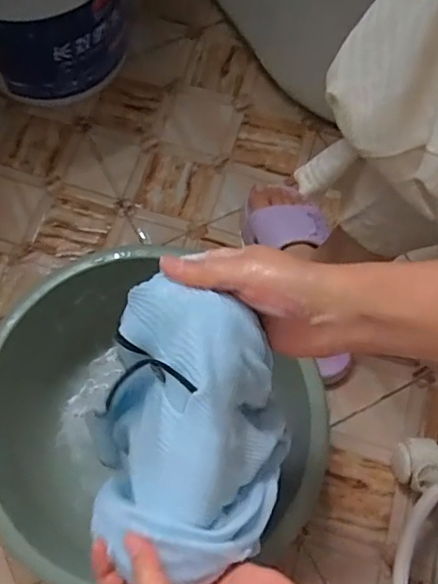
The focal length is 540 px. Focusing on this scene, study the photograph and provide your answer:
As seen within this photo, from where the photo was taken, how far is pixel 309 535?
629 millimetres

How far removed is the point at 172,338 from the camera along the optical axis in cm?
33.6

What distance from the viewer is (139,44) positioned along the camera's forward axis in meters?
0.821

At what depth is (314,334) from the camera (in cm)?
34.6

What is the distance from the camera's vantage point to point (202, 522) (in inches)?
12.87

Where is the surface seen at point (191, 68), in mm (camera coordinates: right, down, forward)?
(-44, -336, 815)

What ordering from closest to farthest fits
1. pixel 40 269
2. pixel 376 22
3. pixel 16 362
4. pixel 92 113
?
pixel 376 22 → pixel 16 362 → pixel 40 269 → pixel 92 113

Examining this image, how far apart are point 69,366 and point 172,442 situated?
0.338 m

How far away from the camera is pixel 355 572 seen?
62.4cm

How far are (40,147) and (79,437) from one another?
0.408m

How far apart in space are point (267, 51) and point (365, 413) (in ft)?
1.716

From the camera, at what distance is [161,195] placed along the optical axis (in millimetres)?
748

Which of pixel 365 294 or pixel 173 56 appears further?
pixel 173 56

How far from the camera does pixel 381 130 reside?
416 millimetres

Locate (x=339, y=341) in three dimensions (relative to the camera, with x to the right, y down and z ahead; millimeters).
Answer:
(73, 31, 349)

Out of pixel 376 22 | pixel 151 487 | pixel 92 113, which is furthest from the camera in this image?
pixel 92 113

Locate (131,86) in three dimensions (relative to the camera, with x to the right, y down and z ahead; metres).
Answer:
(-0.132, -0.307, 0.801)

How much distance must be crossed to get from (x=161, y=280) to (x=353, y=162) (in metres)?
0.210

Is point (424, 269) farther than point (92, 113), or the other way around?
point (92, 113)

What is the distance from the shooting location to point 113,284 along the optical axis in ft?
2.098

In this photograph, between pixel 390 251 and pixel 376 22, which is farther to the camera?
pixel 390 251

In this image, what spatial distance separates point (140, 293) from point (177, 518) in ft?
0.456

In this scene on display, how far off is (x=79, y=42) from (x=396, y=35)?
438 millimetres
